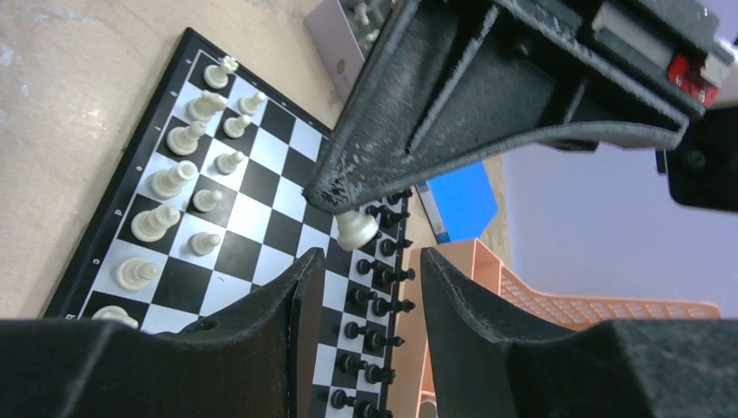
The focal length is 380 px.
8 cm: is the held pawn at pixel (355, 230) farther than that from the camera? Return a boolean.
true
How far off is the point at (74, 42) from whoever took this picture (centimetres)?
24.3
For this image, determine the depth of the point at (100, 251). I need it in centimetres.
21.8
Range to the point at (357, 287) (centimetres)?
36.5
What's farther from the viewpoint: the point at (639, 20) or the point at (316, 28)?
point at (316, 28)
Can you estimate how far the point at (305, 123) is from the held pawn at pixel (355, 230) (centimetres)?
25.3
